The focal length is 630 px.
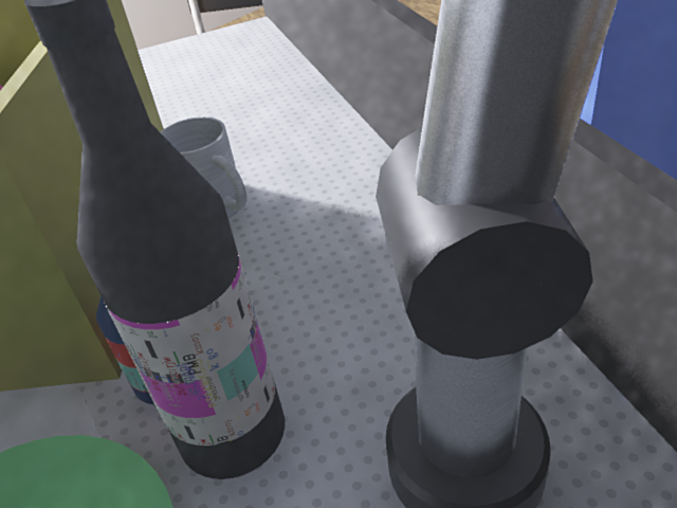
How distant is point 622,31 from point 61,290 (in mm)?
970

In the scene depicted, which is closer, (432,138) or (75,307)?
(432,138)

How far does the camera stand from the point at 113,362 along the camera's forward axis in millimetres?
482

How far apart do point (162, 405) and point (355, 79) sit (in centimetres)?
48.0

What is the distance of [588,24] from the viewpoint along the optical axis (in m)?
0.196

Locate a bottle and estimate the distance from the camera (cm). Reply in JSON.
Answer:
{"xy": [162, 255], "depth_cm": 29.4}

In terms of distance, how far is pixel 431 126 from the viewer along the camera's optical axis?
238 mm

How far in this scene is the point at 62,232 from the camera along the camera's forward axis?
0.424 meters

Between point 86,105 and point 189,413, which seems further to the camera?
point 189,413

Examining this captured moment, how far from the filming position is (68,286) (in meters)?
0.425

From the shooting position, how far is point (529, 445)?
1.217ft

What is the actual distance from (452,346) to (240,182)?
0.357 meters

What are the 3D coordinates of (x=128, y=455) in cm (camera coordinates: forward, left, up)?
(41.7, 13.9, -13.4)

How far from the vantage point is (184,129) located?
2.065ft

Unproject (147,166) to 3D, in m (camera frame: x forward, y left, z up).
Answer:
(0.284, 0.086, 0.039)

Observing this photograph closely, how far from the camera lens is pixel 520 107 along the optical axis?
8.29 inches

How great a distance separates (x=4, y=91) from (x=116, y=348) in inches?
7.04
